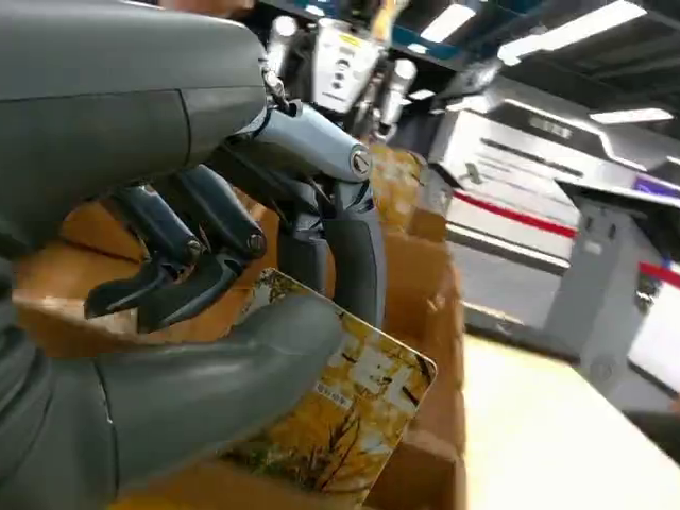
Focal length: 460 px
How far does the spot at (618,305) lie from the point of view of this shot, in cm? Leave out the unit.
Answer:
128
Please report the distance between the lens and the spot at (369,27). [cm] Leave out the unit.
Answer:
193
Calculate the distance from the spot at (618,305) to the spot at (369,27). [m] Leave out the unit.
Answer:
1.45
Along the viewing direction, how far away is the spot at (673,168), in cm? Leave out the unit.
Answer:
552
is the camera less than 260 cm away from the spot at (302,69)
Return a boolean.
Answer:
True
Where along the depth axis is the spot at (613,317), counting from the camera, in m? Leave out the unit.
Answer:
1.29
